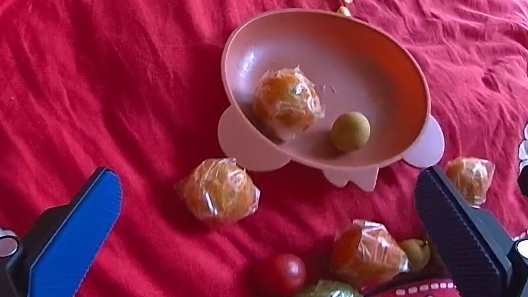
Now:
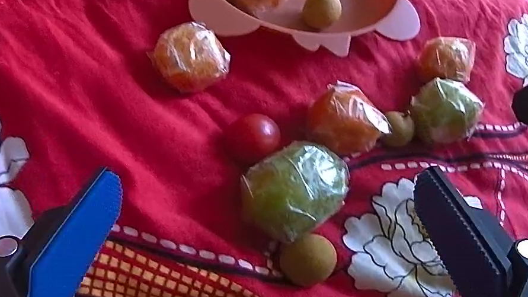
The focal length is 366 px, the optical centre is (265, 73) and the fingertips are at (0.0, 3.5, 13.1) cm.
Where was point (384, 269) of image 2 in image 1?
out of view
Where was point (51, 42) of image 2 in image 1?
[70, 163]
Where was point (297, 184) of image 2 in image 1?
out of view
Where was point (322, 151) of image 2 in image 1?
[345, 292]
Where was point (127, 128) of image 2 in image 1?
[157, 269]
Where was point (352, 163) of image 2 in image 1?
[369, 290]
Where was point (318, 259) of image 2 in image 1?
out of view
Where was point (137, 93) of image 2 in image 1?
[166, 232]
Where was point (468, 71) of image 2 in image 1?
[485, 192]
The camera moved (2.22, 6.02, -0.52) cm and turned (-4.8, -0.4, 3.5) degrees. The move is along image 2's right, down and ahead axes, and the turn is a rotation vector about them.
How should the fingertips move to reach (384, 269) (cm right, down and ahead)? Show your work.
Match in image 1: out of view, so can't triangulate
Estimated depth ≈ 16.6 cm
Right of the camera ≈ 6.3 cm
Down from the camera ≈ 10.4 cm
Offset = (right, down, depth) - fingertips = (6.3, 10.4, 16.6) - (0.0, 3.5, 13.1) = (6.3, 6.9, 3.5) cm
Would the fingertips close on that exact spot? no
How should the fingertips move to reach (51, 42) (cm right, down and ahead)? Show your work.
Match in image 1: (70, 163)
Lens distortion: too large to triangulate
Estimated depth ≈ 19.0 cm
Right of the camera ≈ -12.7 cm
Down from the camera ≈ -1.8 cm
Offset = (right, down, depth) - fingertips = (-12.7, -1.8, 19.0) - (0.0, 3.5, 13.1) = (-12.7, -5.3, 5.9) cm
Would the fingertips close on that exact spot? no
